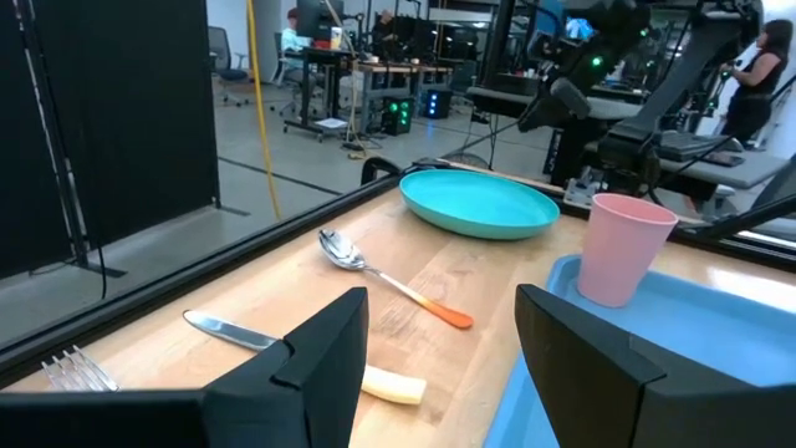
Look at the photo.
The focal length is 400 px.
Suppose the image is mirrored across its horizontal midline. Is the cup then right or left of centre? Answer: right
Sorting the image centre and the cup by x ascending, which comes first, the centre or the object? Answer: the centre
